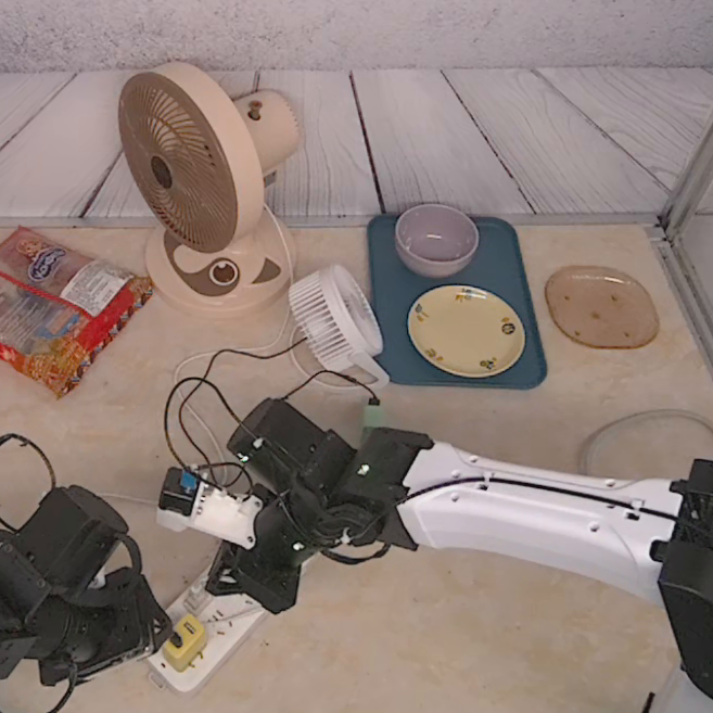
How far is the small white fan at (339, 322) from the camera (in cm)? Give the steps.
Edges: (312, 269), (366, 376)
Real size ≈ 14.7 cm
Size in pixels = √((366 − 312)² + (376 − 269)²) = 120 px
Focal length ≈ 820 px
Distance = focal length × real size / size in pixels = 820 × 14.7 / 120 = 100.5 cm
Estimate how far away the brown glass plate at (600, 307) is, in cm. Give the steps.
Edges: (545, 307), (654, 307)
Real size ≈ 14.6 cm
Size in pixels = 654 − 545 = 109 px
Distance = focal length × real size / size in pixels = 820 × 14.6 / 109 = 109.8 cm
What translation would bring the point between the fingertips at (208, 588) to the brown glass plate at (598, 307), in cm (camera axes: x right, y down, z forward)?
52.3, -25.7, 34.6
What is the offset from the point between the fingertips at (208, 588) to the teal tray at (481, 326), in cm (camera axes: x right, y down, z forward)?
35.1, -23.4, 31.2
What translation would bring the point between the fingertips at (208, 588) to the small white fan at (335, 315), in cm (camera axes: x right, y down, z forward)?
14.2, -25.4, 18.4
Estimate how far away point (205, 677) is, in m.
0.805
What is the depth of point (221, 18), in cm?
102.7
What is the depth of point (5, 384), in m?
1.047
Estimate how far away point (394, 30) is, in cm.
104.0
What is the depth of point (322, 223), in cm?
126.4
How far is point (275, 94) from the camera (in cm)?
106.9
